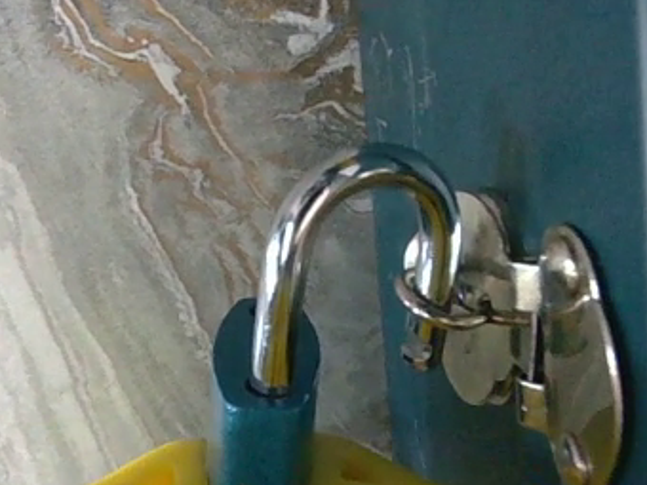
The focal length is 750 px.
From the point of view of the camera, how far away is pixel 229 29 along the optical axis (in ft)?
0.370

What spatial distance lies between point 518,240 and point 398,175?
1.3cm

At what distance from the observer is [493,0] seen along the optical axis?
72 millimetres

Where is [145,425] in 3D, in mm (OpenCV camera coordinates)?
(-29, 30, 119)

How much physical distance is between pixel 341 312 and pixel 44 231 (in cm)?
4.9

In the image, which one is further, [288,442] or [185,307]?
[185,307]

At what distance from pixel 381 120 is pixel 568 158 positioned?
0.164 ft

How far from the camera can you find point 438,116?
0.294ft

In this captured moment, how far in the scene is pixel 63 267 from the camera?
4.44 inches

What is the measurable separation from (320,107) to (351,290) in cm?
3.0

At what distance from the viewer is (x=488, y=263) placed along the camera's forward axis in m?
0.077

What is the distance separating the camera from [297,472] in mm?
76

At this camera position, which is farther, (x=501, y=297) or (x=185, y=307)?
(x=185, y=307)

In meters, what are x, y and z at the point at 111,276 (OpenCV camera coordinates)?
(-0.033, 0.005, 0.115)

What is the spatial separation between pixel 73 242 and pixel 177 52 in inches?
1.33

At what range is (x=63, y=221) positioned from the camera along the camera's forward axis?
11.2 centimetres

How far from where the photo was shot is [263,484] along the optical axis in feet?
0.244

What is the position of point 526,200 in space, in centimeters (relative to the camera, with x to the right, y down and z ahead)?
(1.9, -0.4, 7.2)

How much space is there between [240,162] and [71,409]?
48 mm

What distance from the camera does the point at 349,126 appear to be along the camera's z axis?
4.70 inches
